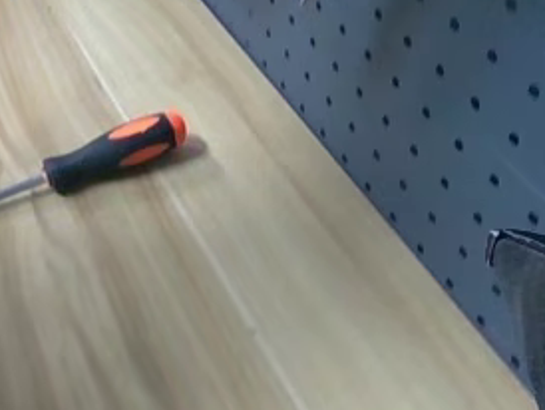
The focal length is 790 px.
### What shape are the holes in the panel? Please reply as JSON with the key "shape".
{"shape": "round"}

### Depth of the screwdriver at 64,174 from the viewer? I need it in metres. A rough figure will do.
0.43

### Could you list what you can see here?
I can see a screwdriver, a wood-grain surface, a panel full of holes, and part of a dark grey object at the right edge.

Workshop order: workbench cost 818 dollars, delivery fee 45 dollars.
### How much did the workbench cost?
818 dollars

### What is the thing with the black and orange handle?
It is a screwdriver with its metal shaft running out of view.

